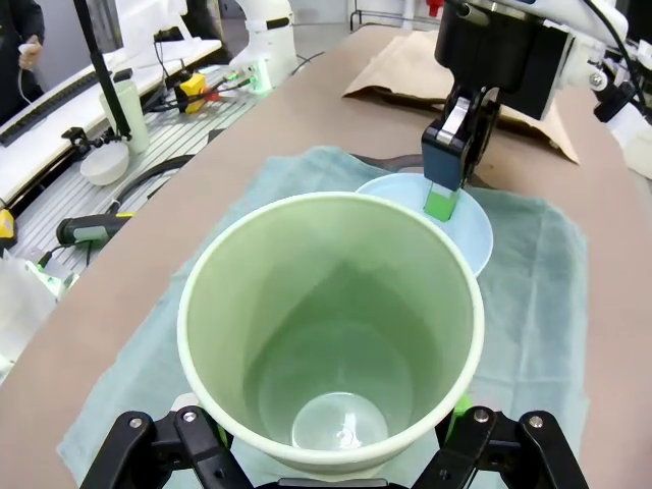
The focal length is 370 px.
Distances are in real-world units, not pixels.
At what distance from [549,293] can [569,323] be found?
0.113 feet

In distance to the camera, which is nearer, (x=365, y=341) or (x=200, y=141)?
(x=365, y=341)

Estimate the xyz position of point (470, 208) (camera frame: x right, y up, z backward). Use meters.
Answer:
(0.110, 0.036, -0.276)

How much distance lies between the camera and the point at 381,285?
0.470ft

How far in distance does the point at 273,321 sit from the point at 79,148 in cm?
89.4

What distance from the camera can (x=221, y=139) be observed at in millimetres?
477

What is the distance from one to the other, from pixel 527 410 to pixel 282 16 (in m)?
0.881

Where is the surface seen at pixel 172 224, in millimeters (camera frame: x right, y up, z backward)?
(-168, 31, -368)

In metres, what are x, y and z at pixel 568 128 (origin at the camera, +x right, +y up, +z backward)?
(0.395, 0.207, -0.501)

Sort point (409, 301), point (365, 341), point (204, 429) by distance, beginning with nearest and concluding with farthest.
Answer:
1. point (204, 429)
2. point (409, 301)
3. point (365, 341)

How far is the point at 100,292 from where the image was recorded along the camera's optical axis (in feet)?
1.021

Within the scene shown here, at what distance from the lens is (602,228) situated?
347 mm

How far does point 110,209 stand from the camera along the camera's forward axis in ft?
1.951

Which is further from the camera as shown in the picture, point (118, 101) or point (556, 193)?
point (118, 101)

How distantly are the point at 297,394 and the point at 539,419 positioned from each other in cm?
12.2

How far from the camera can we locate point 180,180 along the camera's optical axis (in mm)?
418

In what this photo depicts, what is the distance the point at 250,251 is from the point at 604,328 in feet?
1.036

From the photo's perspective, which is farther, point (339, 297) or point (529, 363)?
point (529, 363)

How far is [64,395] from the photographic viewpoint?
0.239 m

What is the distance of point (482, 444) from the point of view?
0.272 ft

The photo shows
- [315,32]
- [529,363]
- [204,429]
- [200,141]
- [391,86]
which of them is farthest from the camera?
[315,32]

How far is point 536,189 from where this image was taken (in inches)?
15.37

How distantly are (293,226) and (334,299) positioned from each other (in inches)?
1.59
